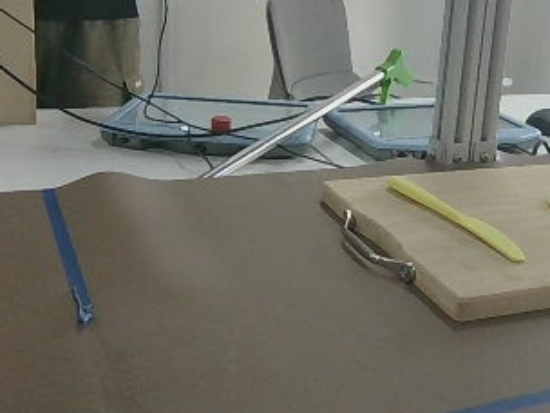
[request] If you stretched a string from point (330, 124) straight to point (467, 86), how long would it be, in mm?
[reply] Roughly 530 millimetres.
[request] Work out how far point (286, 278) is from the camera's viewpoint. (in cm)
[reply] Roughly 58.5 centimetres.
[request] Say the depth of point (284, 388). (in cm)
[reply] Roughly 46.0 centimetres.
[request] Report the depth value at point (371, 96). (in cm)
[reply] Roughly 147.0 centimetres.
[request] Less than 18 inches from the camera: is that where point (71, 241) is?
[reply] No.
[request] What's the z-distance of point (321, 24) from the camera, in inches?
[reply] Roughly 89.9 inches.
